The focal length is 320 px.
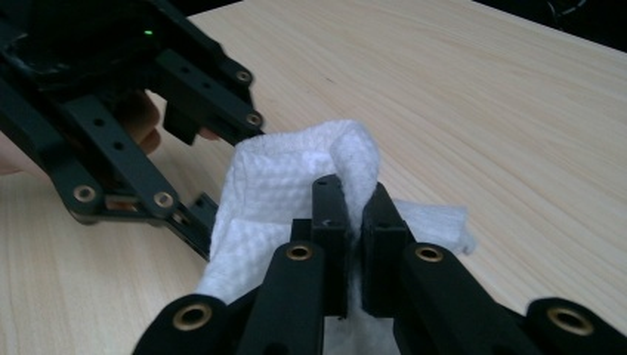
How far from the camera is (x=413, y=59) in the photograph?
317 millimetres

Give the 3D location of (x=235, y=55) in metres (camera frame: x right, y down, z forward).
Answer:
(-0.080, -0.127, 0.333)

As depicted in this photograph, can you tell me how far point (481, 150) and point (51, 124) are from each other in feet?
0.80

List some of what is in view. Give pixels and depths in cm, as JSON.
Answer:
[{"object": "wipe", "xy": [287, 184], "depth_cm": 10.0}]

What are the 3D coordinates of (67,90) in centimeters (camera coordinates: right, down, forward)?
(-8.3, -2.9, 10.8)

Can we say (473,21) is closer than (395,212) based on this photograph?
No

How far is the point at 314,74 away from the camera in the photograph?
30.5 cm

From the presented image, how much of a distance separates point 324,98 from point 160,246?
6.84 inches

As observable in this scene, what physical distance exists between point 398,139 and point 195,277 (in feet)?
0.55

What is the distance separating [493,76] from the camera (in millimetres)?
294

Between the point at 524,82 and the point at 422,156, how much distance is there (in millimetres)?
144

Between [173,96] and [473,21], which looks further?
[473,21]

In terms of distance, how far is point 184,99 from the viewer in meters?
0.14

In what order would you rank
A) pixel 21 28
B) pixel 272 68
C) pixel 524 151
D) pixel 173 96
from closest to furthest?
pixel 21 28 < pixel 173 96 < pixel 524 151 < pixel 272 68

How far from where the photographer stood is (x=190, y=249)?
18.6 centimetres

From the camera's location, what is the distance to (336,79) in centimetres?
29.9

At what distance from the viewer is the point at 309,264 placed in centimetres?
6.4

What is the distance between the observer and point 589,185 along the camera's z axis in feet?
0.68
